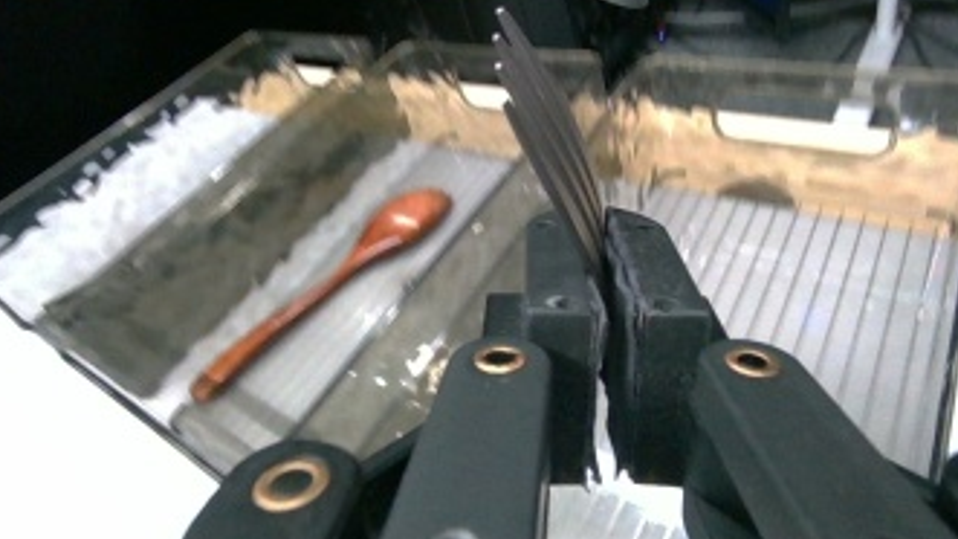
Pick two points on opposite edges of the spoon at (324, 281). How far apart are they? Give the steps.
Physical span ≈ 17.2 cm
Endpoints: (195, 380), (441, 192)
Apparent span = √((441 − 195)² + (380 − 192)²) = 310 px
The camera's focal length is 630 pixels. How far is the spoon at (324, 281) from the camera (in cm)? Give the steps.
Distance from the camera = focal length × physical span / apparent span = 630 × 17.2 / 310 = 35.0 cm
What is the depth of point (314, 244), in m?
0.40
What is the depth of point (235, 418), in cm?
32.3
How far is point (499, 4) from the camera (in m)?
1.42
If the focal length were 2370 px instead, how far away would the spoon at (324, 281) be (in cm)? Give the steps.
Distance from the camera = focal length × physical span / apparent span = 2370 × 17.2 / 310 = 131.5 cm
